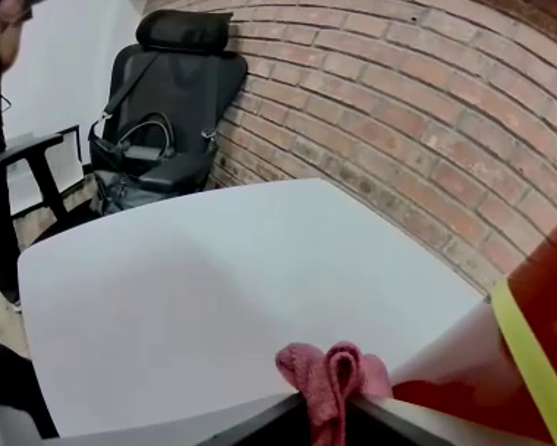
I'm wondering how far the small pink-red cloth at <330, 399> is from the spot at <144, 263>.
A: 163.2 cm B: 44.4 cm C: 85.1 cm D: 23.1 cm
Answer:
D
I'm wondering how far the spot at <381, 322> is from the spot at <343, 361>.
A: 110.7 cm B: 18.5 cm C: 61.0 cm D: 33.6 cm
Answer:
B
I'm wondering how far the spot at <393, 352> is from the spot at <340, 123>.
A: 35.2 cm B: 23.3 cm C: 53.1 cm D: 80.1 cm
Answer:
C
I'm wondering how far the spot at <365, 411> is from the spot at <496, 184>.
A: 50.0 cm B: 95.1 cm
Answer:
A
